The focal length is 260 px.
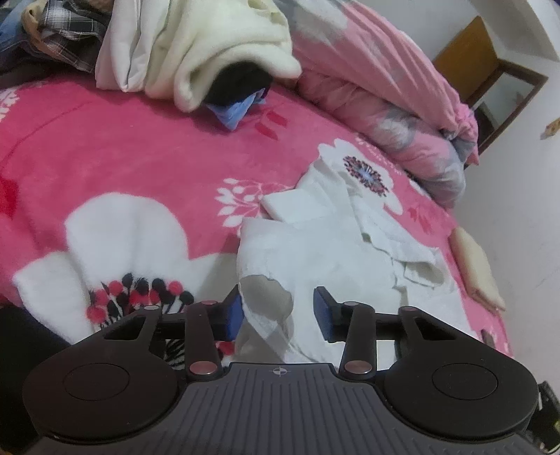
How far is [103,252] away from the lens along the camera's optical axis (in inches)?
5.81

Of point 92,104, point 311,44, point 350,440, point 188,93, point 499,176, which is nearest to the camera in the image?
point 350,440

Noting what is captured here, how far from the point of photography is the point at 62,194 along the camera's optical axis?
0.15 metres

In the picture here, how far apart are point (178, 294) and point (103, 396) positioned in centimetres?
12.6

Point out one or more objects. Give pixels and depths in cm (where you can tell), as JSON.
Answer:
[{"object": "pink flowered bed", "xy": [123, 151], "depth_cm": 21.0}, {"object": "white shirt", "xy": [336, 242]}]

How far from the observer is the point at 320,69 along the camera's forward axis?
1.859ft

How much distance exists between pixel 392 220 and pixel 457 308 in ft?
0.70

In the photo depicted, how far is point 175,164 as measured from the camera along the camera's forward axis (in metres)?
0.24

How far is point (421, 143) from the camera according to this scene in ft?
2.45

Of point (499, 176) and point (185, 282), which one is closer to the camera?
point (185, 282)

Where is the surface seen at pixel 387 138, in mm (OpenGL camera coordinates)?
(327, 282, -726)

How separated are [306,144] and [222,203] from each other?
0.29 m

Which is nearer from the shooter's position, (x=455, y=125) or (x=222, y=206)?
(x=222, y=206)

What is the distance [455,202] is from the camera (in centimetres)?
89.8

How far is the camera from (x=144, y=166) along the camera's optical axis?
215 mm

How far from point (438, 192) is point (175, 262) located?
3.240ft

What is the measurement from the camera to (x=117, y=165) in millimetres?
196

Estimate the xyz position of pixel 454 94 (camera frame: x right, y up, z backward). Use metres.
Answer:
(0.595, 0.467, -0.670)
